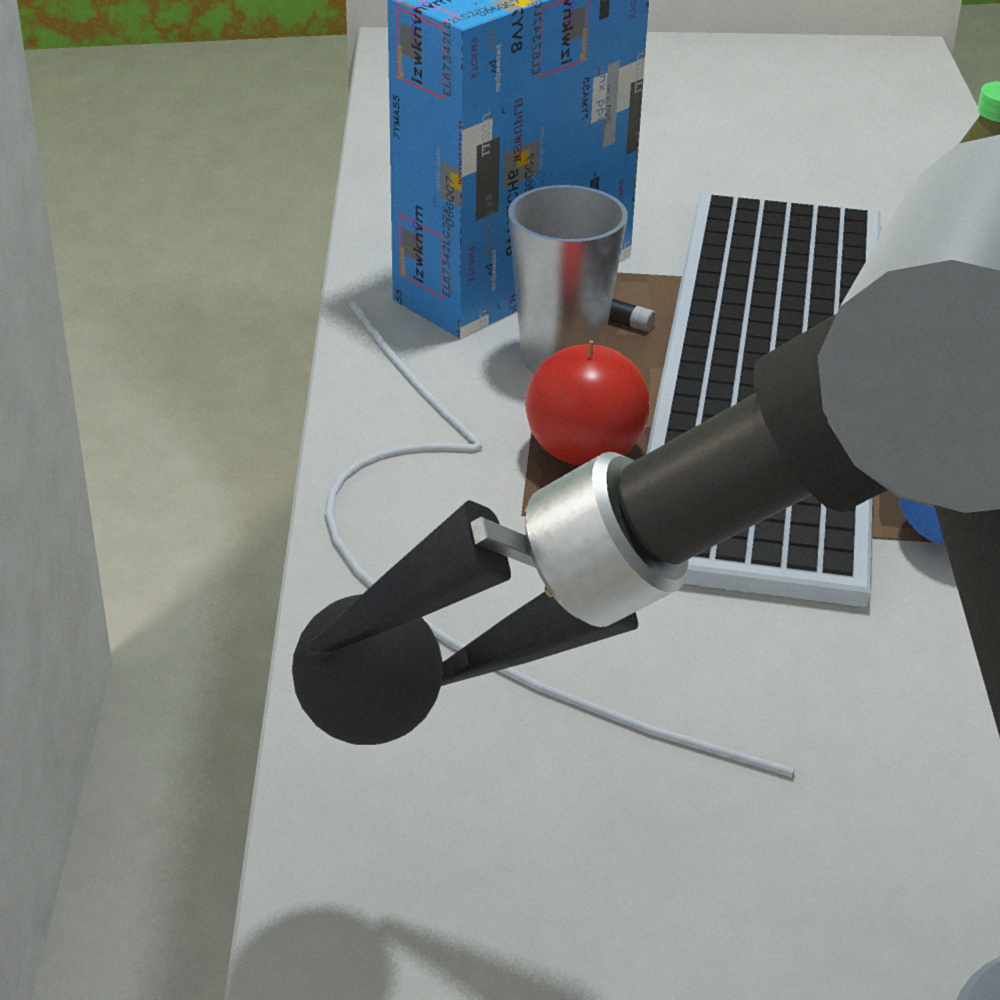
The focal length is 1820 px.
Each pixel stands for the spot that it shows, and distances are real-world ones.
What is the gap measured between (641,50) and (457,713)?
49.4 centimetres

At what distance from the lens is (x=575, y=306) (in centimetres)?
109.9

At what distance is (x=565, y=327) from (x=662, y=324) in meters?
0.107

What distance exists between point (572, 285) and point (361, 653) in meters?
0.420

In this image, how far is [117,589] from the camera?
2.156 m

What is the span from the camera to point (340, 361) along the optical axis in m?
1.151

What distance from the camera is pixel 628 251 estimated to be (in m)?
1.261

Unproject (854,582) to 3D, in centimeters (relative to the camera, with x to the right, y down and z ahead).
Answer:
(18.7, 4.4, 96.2)

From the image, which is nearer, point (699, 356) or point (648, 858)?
point (648, 858)

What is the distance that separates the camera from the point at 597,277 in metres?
1.090

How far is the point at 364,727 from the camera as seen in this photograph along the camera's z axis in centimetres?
73.3

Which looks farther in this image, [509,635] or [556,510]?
[509,635]

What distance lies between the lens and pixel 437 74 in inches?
42.59

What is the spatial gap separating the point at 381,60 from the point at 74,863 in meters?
0.850

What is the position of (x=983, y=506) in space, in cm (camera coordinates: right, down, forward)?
(14.2, 0.2, 53.6)

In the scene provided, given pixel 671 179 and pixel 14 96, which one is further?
pixel 14 96

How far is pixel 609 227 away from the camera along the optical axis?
1119mm
